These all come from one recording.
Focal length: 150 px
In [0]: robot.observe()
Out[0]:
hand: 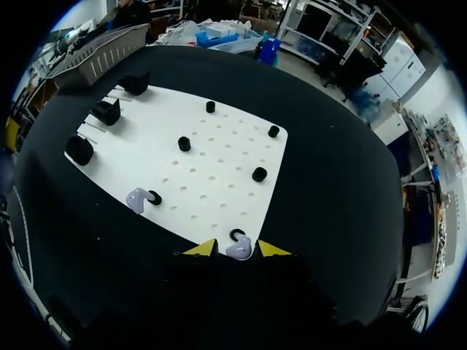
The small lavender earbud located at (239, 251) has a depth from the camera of 9.0 cm.
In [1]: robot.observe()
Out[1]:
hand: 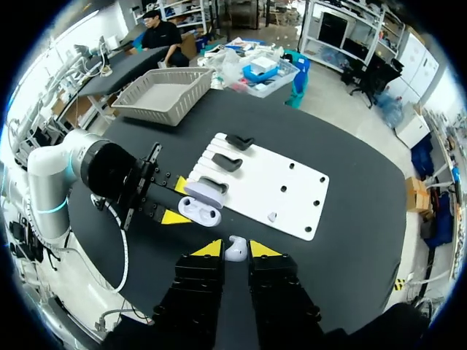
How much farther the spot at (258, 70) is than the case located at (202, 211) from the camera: 44.8 cm.
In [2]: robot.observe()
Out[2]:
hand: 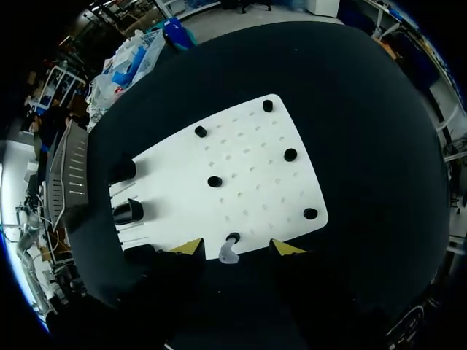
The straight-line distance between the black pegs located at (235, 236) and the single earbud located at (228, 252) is 2.4 cm.
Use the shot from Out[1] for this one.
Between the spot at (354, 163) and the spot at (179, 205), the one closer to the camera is the spot at (179, 205).
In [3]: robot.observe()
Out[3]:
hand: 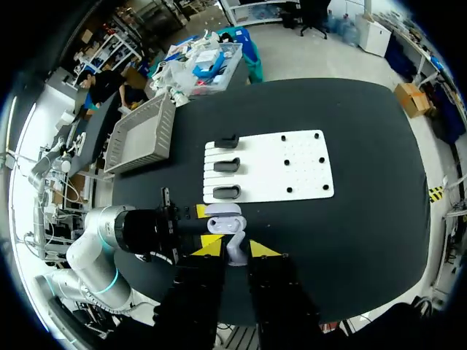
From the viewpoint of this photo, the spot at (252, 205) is 33.8 cm away.
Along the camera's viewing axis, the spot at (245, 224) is 19.9 cm out.
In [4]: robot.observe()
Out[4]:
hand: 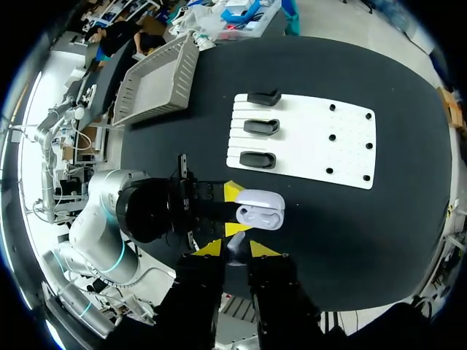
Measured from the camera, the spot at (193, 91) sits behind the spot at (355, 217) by 11.4 cm.
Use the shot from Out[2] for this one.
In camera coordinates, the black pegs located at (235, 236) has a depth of 14.6 cm.
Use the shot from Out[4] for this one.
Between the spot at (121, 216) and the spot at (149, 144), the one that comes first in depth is the spot at (121, 216).
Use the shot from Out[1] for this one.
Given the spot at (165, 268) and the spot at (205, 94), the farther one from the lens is the spot at (205, 94).
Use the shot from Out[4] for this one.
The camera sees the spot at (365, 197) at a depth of 22.1 cm.
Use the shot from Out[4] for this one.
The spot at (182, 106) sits 33.4 cm from the camera.
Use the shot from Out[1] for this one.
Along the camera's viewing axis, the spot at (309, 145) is 36.5 cm out.
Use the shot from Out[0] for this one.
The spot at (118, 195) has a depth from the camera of 12.3 cm.
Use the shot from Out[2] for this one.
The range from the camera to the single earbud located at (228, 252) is 12.5 cm.
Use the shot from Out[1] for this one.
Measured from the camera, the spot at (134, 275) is 26.0 cm away.
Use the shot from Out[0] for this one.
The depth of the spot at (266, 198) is 14.8 cm.
